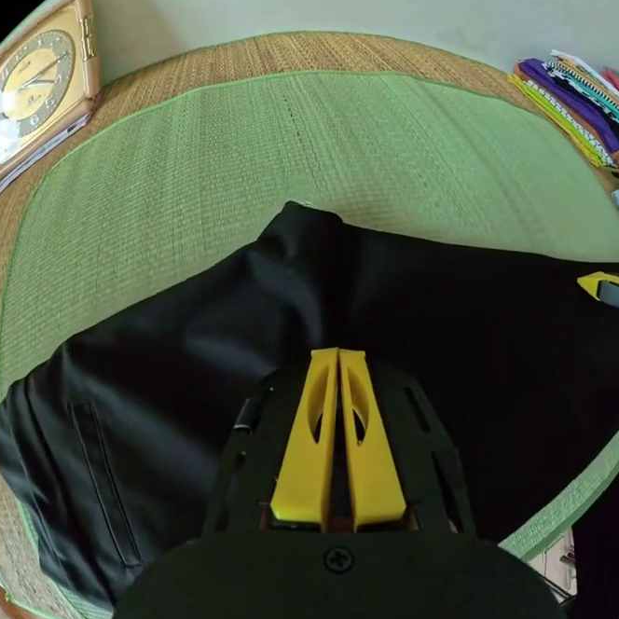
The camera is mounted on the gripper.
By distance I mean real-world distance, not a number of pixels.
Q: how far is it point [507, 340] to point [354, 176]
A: Roughly 24.8 centimetres
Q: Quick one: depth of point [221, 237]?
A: Roughly 26.4 centimetres
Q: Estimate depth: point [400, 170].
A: Roughly 30.2 centimetres
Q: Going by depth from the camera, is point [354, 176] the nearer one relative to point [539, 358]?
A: Nope
